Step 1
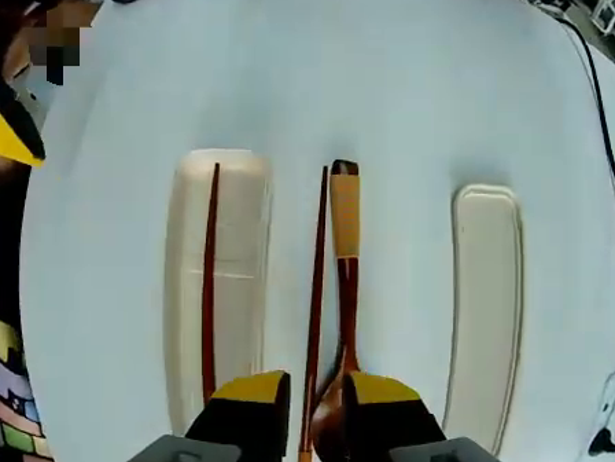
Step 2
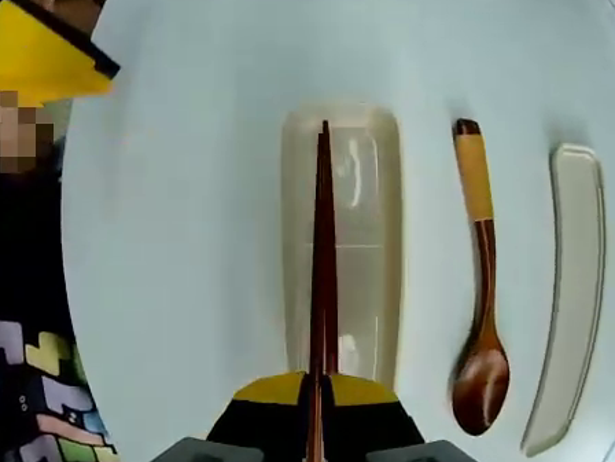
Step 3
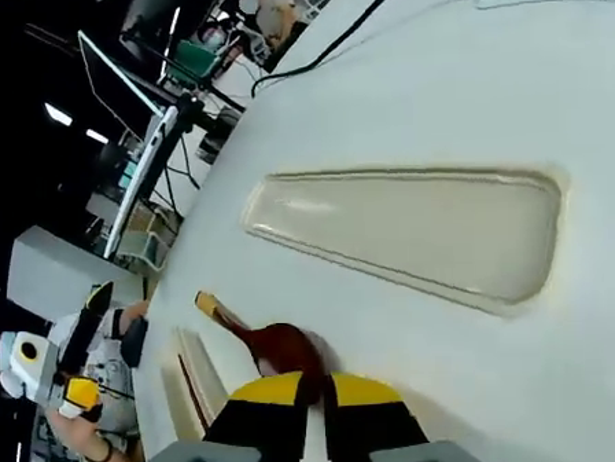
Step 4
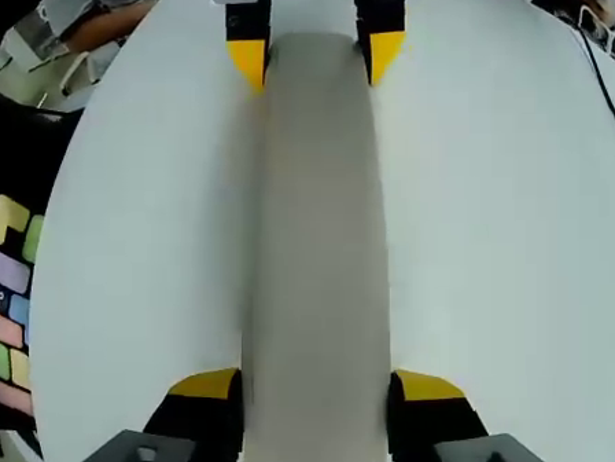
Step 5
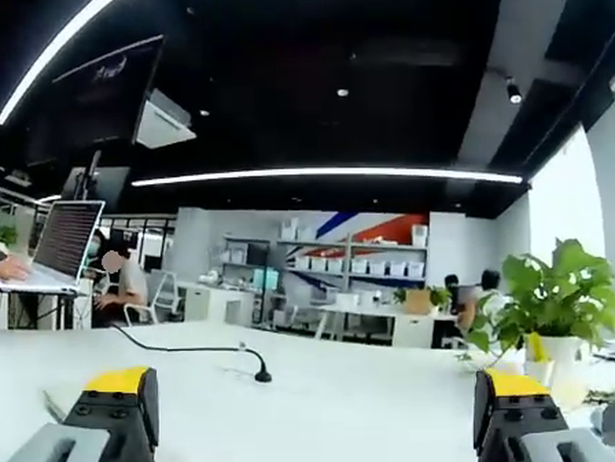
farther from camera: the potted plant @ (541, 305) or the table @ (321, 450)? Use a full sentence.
Comparing the table @ (321, 450) and the potted plant @ (541, 305), the more distant object is the potted plant.

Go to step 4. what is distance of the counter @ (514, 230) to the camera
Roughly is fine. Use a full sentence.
From the lens, the counter @ (514, 230) is about 14 centimetres away.

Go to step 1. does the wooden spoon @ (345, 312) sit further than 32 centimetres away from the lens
No.

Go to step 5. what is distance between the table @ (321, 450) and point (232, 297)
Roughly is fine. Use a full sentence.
distance from the table @ (321, 450) to point (232, 297) is roughly 376 centimetres

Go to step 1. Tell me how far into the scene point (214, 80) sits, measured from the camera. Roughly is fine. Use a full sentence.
The camera depth at point (214, 80) is 17 centimetres.

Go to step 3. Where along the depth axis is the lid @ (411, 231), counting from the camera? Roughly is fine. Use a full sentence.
The distance from the camera to the lid @ (411, 231) is 12 centimetres.

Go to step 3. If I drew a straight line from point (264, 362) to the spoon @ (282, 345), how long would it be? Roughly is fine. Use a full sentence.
The direct distance between point (264, 362) and the spoon @ (282, 345) works out to 2 centimetres.

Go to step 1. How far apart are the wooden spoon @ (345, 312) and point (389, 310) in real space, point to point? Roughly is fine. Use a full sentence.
The distance from the wooden spoon @ (345, 312) to point (389, 310) is 3 centimetres.

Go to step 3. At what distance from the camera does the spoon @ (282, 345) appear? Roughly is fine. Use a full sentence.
The depth of the spoon @ (282, 345) is 15 centimetres.

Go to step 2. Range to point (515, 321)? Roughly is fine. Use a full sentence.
Point (515, 321) sits 13 centimetres from the camera.

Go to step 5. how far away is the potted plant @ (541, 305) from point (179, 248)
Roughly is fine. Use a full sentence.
The direct distance between point (179, 248) and the potted plant @ (541, 305) works out to 597 centimetres.

